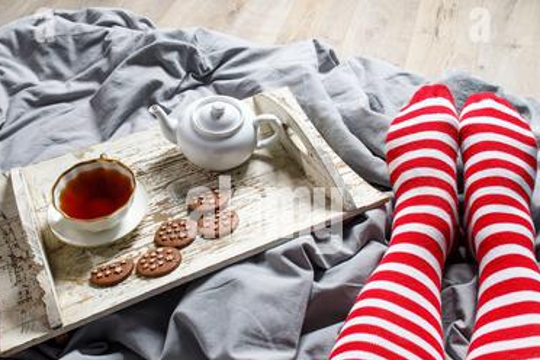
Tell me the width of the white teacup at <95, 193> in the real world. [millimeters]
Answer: 105
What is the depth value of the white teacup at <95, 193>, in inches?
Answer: 41.3
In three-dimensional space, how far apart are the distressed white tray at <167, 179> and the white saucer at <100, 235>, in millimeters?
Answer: 132
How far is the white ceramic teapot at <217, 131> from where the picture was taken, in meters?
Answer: 1.075
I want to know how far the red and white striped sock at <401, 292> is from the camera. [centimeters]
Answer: 99.8
